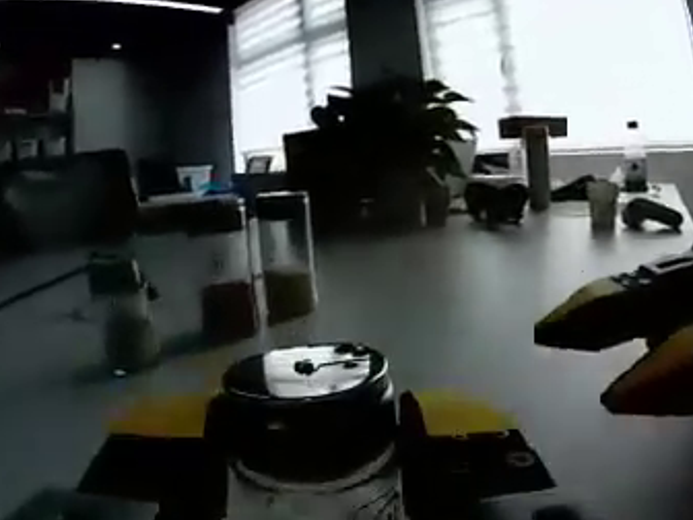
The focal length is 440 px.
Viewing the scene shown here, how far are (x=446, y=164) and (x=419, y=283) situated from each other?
54.5 cm

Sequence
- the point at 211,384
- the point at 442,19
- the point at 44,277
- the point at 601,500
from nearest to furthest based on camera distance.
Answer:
the point at 601,500 < the point at 211,384 < the point at 44,277 < the point at 442,19

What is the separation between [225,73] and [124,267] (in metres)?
4.412

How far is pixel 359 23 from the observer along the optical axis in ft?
9.184

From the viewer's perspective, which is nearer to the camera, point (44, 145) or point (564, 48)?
point (564, 48)

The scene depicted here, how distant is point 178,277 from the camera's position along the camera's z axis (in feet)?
2.027

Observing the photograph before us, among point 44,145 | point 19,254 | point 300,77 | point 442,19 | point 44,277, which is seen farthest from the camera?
point 44,145

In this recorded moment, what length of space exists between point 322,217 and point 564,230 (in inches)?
24.11

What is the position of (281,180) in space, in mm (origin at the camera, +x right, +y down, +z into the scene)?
(-206, -250, 1350)

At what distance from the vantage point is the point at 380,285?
0.521m

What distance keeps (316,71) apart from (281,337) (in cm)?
328.0

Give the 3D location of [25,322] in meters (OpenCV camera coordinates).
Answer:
(-0.361, 0.085, 0.394)

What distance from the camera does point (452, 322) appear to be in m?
0.383

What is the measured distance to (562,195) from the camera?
119.8cm

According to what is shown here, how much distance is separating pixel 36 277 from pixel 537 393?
0.762 m

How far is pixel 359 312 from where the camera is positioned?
43.1 centimetres

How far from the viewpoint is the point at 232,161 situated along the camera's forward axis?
4.277 metres

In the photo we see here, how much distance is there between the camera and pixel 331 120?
1.003 metres

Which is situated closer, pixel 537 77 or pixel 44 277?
pixel 44 277

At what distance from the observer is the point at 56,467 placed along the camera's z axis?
175mm

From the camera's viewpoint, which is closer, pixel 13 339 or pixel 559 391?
pixel 559 391

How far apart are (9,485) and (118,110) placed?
5295 millimetres

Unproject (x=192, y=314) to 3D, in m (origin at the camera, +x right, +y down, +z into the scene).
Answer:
(-0.162, 0.061, 0.441)
